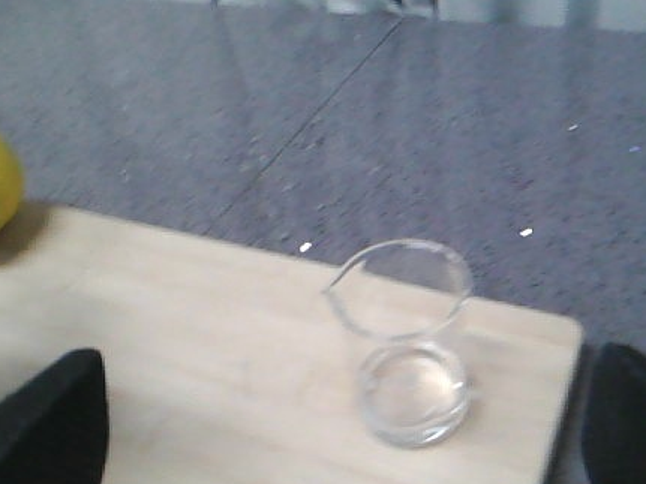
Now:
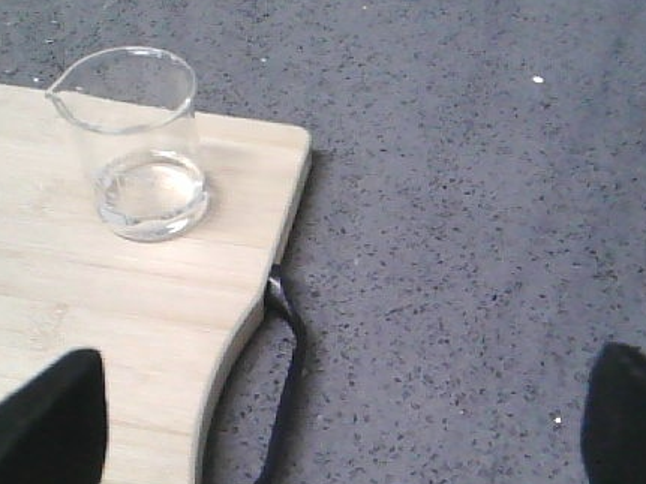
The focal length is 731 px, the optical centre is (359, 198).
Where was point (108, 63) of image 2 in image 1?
[384, 256]
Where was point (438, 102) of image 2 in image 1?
out of view
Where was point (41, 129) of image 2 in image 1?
[307, 305]
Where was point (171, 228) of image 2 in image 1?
[430, 434]
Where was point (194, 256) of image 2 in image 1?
[451, 473]
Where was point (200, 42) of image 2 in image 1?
[460, 211]
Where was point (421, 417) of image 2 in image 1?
out of view
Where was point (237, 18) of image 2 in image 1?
[499, 185]
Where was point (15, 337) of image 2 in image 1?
out of view
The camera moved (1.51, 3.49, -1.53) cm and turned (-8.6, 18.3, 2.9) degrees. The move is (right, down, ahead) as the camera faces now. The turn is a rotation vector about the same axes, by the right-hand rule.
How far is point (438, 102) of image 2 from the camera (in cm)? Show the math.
In image 1: out of view, so can't triangulate
Depth ≈ 38.8 cm
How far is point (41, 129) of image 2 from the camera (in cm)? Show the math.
In image 1: (307, 305)
Lens distortion: small
Without the rotation = (307, 305) rotated by (8.6, -18.3, -2.9) degrees = (63, 206)
Disparity in y = 206 - 129 = 77 px
Pixels from centre = 206 - 198 = 8 px
Depth = (focal length × move down - pixels from centre × move ahead) / disparity = (731 × 3.49 - 8 × (-1.53)) / 77 = (2551.19 - (-12.24)) / 77 = 2563.43 / 77 = 33.3 cm
